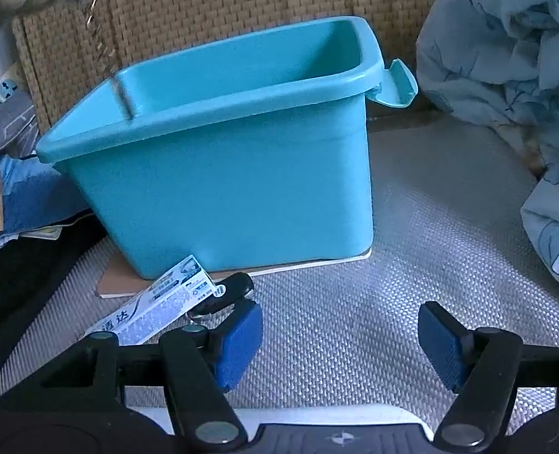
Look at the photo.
Along the camera's optical axis, how much farther is the point at column 175, row 253 than the point at column 542, row 199? (Unit: m)
0.067
Which of the point at column 367, row 277 and the point at column 191, row 348 is at the front, depth-wise?
point at column 191, row 348
ok so the point at column 158, row 54 and the point at column 471, row 346, which one is further away from the camera in this shot
point at column 158, row 54
What's the depth to the point at column 16, row 71? (Unit: m)
0.602
Now find how far the point at column 191, row 348 is from the point at column 367, row 277. (Unit: m)
0.232
